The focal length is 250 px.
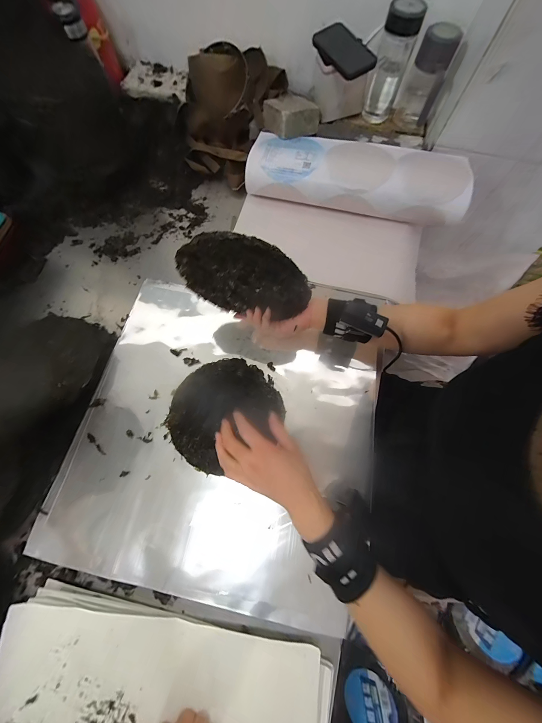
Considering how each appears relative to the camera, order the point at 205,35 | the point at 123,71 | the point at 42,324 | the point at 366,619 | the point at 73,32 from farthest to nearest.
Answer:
the point at 123,71, the point at 205,35, the point at 73,32, the point at 42,324, the point at 366,619

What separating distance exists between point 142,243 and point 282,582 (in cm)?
71.5

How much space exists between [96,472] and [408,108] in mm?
1108

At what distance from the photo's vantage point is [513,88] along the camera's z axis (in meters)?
0.540

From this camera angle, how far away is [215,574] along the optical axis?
14.53 inches

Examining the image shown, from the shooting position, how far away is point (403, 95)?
2.163 feet

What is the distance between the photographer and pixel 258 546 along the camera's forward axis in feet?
1.244

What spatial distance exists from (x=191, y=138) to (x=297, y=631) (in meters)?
1.038

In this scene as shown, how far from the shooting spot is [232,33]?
1.985 feet

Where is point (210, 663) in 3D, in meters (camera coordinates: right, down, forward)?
(-0.083, 0.415, 0.343)

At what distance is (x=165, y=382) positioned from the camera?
465 millimetres

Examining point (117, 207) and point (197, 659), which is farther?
point (117, 207)

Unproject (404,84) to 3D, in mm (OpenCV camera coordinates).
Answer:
(337, -701, 630)

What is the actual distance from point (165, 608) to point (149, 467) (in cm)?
20.0

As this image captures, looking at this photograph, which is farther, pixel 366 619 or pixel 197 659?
pixel 197 659

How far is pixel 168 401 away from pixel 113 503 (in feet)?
0.573

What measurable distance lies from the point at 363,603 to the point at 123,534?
1.132 feet

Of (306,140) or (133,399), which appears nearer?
(133,399)

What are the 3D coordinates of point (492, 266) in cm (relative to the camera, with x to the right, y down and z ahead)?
(61.3, -26.2, 69.0)

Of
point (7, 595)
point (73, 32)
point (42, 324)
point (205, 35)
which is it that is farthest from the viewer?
point (205, 35)

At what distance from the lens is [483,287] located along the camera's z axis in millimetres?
726

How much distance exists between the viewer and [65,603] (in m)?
0.351

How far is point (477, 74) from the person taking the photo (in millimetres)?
492
